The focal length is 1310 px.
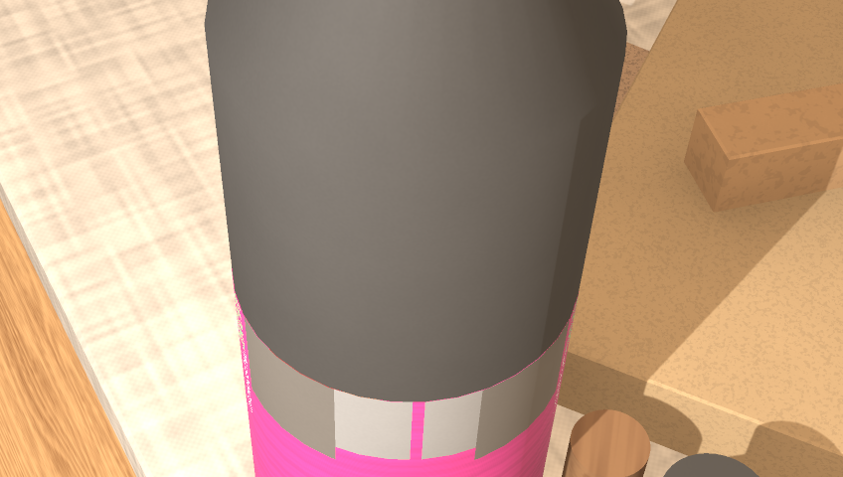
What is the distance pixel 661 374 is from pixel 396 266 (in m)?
0.167

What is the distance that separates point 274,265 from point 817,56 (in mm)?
306

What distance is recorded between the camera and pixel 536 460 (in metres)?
0.359

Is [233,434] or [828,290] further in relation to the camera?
[233,434]

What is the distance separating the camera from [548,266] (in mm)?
285

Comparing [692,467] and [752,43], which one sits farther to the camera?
[752,43]

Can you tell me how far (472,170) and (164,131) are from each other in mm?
357

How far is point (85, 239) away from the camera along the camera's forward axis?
1.760 feet

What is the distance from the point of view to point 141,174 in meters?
0.562

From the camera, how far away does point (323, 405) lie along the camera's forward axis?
311 mm

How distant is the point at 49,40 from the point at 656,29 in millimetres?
292

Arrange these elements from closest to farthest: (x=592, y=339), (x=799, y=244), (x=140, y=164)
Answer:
1. (x=592, y=339)
2. (x=799, y=244)
3. (x=140, y=164)

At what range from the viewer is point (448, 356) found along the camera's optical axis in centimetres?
29.1

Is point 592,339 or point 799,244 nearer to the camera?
point 592,339

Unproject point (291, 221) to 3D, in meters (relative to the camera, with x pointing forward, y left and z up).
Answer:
(0.267, 0.026, 0.004)

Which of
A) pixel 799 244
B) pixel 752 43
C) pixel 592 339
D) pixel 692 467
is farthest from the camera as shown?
pixel 752 43

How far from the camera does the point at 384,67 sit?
9.39 inches

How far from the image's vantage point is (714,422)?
40.7cm

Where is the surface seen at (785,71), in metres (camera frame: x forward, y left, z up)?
(0.507, -0.141, 0.065)

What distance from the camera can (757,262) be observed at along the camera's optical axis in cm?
44.0

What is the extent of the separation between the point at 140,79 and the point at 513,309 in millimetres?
360

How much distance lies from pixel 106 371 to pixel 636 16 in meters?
0.315

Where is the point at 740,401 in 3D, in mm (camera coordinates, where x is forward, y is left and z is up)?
(402, -98, -50)
